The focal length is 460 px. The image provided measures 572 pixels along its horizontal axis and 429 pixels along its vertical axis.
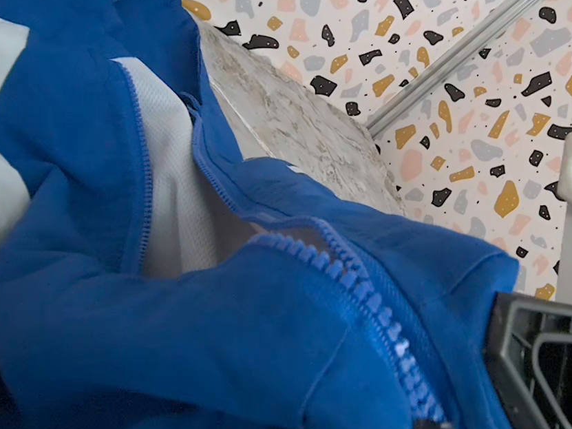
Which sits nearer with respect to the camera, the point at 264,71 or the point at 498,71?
the point at 264,71

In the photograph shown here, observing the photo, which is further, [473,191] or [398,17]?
[473,191]

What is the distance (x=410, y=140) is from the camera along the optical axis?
0.898 meters

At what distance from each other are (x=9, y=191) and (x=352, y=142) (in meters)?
0.593

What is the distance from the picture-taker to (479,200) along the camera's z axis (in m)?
0.788

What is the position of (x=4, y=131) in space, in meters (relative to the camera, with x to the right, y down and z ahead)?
(-0.145, -0.044, 0.296)

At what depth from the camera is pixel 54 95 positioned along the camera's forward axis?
1.034 ft

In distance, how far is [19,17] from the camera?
33.0 centimetres

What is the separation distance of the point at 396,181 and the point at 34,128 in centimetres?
70.2

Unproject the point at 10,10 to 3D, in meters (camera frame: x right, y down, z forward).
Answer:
(-0.160, -0.118, 0.329)

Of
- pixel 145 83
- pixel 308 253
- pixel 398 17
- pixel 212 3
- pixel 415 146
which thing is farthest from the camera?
pixel 415 146

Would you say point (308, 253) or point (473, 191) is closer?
point (308, 253)

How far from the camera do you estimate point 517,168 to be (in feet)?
2.467

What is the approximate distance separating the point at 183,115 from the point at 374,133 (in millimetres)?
637

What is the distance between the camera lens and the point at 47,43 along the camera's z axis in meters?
0.328

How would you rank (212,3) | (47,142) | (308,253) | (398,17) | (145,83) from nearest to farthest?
(308,253), (47,142), (145,83), (212,3), (398,17)

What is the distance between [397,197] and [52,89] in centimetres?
59.2

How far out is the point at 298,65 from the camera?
0.775 m

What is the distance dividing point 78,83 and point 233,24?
401 mm

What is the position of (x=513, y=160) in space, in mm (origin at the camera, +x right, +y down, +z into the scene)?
(408, -89, 759)

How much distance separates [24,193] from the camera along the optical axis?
274 mm

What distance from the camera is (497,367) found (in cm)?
9.3

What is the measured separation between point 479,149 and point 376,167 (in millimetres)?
200
